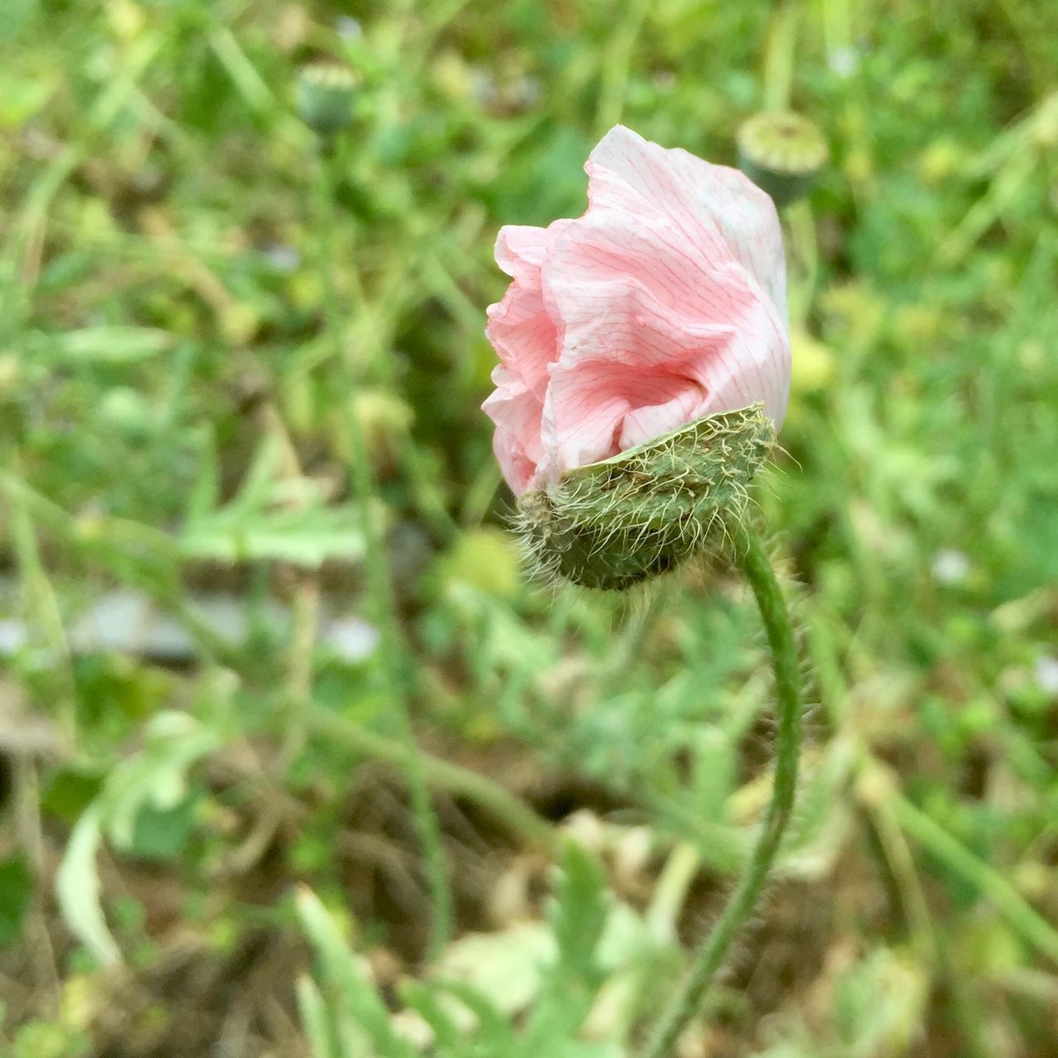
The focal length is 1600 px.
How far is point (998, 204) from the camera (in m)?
0.25
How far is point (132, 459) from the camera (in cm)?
23.2
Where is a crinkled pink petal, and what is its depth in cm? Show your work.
Location: (637, 310)
Opposite edges: (503, 472), (748, 180)
Size in the image = √((748 − 503)² + (472 − 180)²) = 381 px
True size ≈ 2.8 cm
Distance = focal length × true size / size in the image = 1600 × 2.8 / 381 = 11.8 cm
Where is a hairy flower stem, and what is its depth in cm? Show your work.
Location: (382, 580)
Opposite edges: (318, 161), (439, 948)
Size in the image = √((439 − 318)² + (948 − 161)²) = 796 px
True size ≈ 9.8 cm
Distance = focal length × true size / size in the image = 1600 × 9.8 / 796 = 19.7 cm
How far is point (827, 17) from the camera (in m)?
0.26
